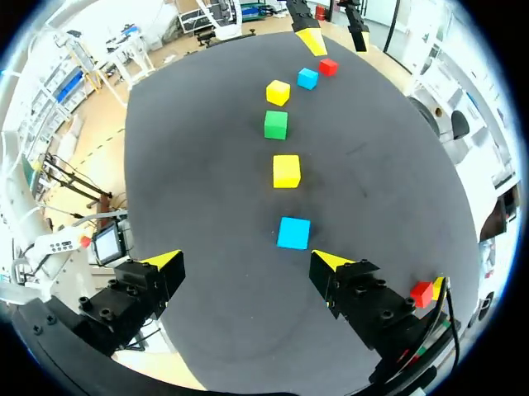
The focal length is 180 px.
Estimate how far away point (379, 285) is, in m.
0.05
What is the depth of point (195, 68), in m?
0.35
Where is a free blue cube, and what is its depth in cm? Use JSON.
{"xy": [293, 237], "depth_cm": 17.1}
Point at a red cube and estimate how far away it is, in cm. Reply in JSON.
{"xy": [327, 68], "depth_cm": 28.2}
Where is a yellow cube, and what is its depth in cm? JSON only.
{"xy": [287, 171], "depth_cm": 19.6}
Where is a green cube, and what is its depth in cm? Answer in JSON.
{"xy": [276, 119], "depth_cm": 22.4}
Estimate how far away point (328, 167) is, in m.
0.23
